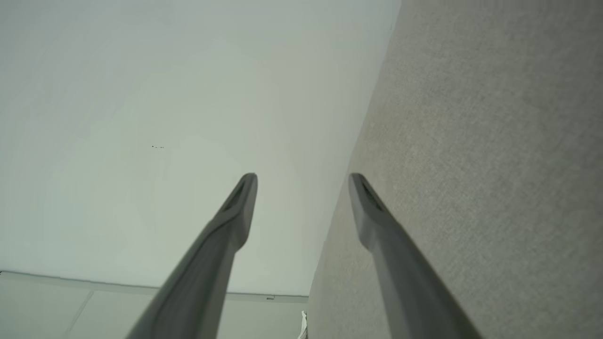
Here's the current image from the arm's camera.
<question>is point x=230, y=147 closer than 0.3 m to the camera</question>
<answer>No.</answer>
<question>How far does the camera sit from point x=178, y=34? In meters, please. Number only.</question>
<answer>0.520</answer>
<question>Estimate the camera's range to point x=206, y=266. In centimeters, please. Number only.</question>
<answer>6.6</answer>
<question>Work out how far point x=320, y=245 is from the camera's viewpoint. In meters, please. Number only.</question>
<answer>0.925</answer>
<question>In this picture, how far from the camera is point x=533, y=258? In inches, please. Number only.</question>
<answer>4.8</answer>
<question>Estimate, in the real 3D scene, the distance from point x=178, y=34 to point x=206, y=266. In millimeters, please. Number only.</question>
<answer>619</answer>
